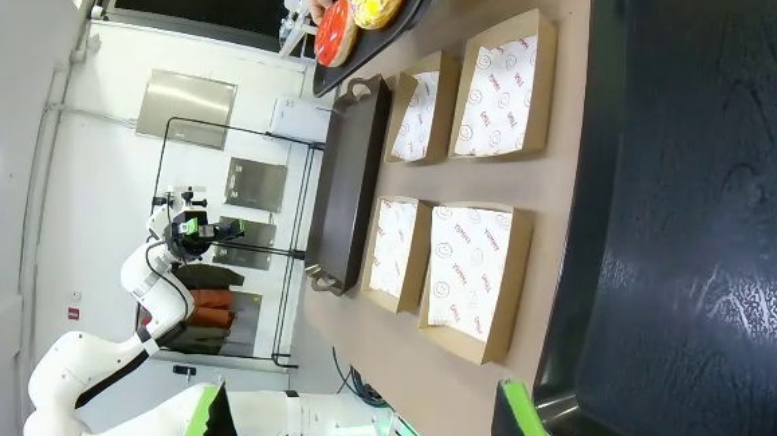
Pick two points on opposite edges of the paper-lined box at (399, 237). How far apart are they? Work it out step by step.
True span ≈ 15.1 cm
Edges: (387, 309), (406, 197)
Apparent span = √((406 - 387)² + (309 - 197)²) = 114 px
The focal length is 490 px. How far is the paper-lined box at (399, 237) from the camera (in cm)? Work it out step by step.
Depth = focal length × true span / apparent span = 490 × 15.1 / 114 = 64.9 cm
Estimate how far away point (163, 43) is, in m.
3.768
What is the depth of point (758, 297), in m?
0.206
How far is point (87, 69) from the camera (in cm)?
358.9
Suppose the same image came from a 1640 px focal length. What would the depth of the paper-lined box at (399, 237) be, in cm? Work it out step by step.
Depth = focal length × true span / apparent span = 1640 × 15.1 / 114 = 217.2 cm
